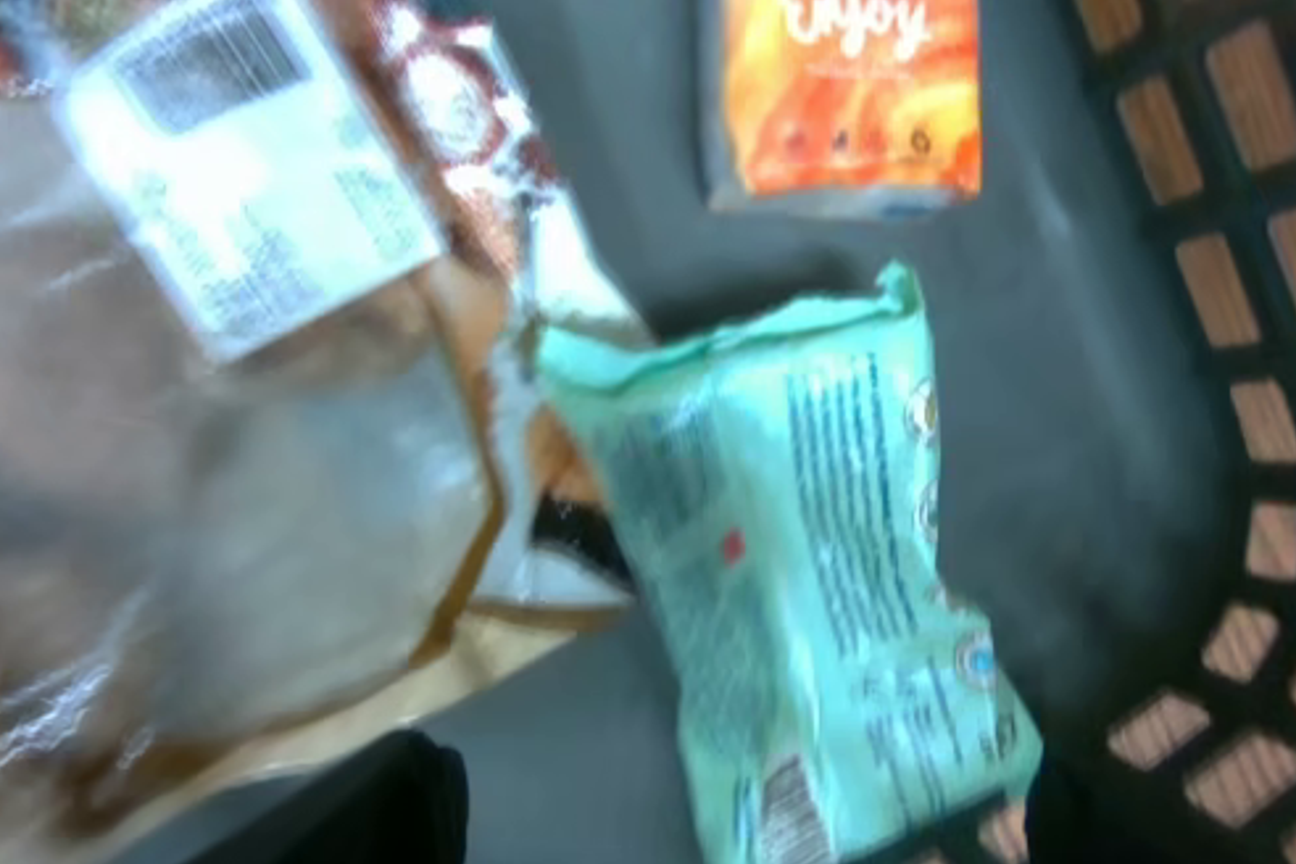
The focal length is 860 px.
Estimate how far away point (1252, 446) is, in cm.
20.3
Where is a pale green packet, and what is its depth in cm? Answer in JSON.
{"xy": [754, 430], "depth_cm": 15.7}
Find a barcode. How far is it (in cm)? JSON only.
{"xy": [794, 841], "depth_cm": 17.4}
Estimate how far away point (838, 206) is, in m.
0.183
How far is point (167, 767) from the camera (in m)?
0.151
